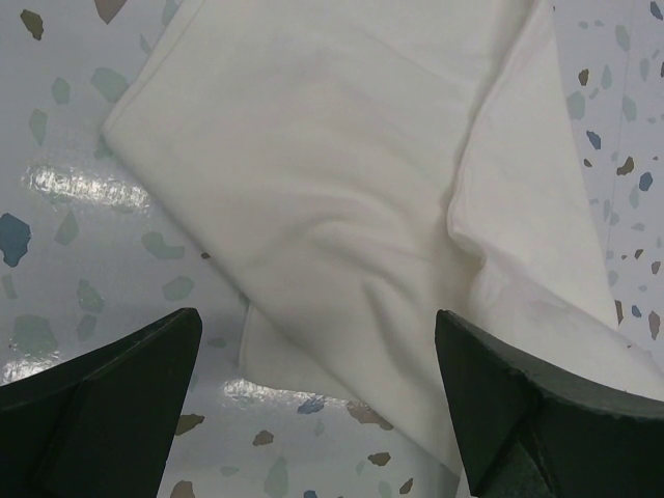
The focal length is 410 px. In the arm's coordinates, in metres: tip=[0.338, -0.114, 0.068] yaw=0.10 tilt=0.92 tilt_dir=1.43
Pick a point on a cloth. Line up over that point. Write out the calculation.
Cloth: pixel (342, 187)
Where the gripper would land: (285, 304)
Gap right in the image ≈ 0.029 m
Gap up in the image ≈ 0.061 m
Image right, in the arm's axes = (cos(yaw), sin(yaw)) = (cos(0.10), sin(0.10)) = (0.995, 0.100)
Image up, in the arm's axes = (-sin(yaw), cos(yaw)) = (-0.100, 0.995)
Move = gap right · image right + gap up · image up = 0.029 · (0.995, 0.100) + 0.061 · (-0.100, 0.995) = (0.023, 0.064) m
Goal = tip + move = (0.338, -0.114) + (0.023, 0.064) = (0.361, -0.050) m
Length of the move = √(0.023² + 0.064²) = 0.068 m
Lined up to begin with (within 0.02 m)? 0.068 ≥ 0.02, so no
